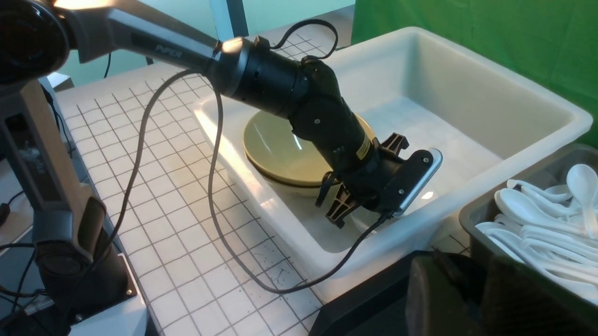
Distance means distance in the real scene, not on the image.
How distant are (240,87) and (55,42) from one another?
5.99 inches

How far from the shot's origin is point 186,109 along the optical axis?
2.823ft

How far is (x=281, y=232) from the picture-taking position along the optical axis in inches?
19.22

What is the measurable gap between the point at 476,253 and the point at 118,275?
0.47 metres

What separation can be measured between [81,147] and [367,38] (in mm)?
665

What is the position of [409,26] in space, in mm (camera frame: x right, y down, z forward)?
(201, -294, 837)

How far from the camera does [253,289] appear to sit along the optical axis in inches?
22.69

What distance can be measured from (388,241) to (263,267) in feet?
0.66

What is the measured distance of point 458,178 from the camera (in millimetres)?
740

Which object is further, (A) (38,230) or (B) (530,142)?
(B) (530,142)

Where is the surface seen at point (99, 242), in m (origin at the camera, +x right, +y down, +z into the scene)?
(-0.254, 0.082, 0.522)

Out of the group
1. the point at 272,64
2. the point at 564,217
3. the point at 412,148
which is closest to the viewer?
the point at 272,64

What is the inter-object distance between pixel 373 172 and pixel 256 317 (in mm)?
243

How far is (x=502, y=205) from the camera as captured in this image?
0.57 meters

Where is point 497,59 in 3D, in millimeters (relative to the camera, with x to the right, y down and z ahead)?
(334, -204, 745)

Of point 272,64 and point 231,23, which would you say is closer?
point 272,64

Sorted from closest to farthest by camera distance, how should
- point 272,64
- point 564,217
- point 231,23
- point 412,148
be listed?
point 272,64 → point 564,217 → point 412,148 → point 231,23

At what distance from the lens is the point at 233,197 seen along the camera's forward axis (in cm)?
69.7

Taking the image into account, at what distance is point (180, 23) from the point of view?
14.89 inches

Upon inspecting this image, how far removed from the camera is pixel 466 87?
0.78 metres

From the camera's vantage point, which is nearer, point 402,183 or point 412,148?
point 402,183

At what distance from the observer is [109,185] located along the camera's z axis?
71.4 cm

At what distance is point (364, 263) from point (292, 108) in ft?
0.62
